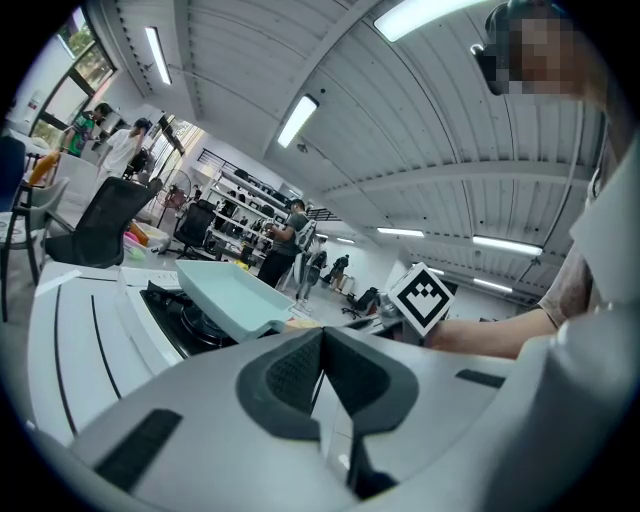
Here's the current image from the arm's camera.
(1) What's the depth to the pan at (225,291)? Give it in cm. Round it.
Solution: roughly 28 cm
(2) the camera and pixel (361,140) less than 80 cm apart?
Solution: no
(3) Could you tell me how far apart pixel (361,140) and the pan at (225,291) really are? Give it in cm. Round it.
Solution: roughly 253 cm
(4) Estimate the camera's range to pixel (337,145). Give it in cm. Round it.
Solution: roughly 221 cm
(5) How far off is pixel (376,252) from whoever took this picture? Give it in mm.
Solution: roughly 4909 mm
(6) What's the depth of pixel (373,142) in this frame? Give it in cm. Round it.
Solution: roughly 184 cm
